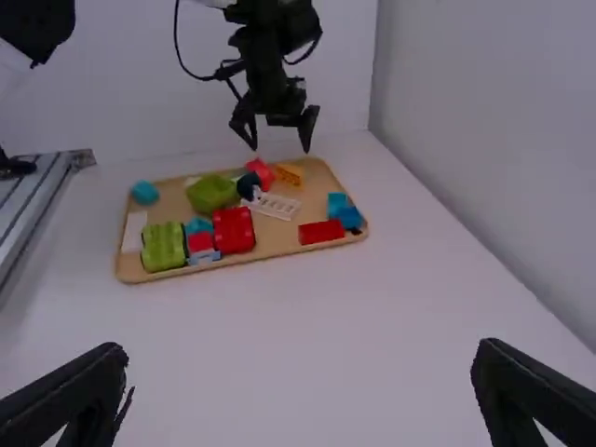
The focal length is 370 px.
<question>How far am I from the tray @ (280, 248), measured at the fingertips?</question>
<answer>44.8cm</answer>
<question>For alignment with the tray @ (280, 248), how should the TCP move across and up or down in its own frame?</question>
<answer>left by 3.0cm, then down by 19.1cm</answer>
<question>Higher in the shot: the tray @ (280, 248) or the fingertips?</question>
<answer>the tray @ (280, 248)</answer>
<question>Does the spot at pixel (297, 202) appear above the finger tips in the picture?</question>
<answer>yes</answer>
